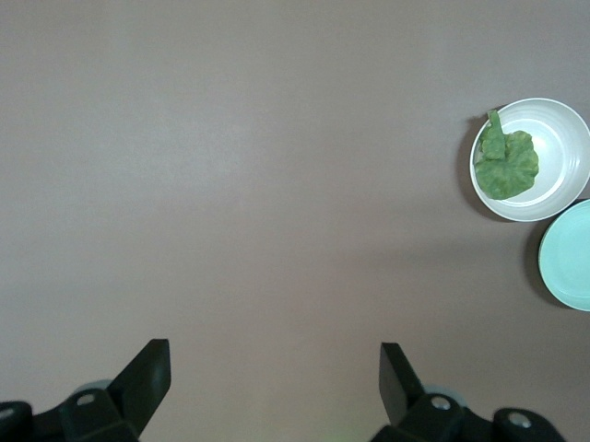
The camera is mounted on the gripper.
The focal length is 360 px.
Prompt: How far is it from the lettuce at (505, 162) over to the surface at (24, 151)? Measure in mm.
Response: 824 millimetres

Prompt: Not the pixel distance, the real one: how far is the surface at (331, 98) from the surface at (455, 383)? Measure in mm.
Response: 564 millimetres

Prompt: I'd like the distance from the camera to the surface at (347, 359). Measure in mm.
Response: 659 millimetres

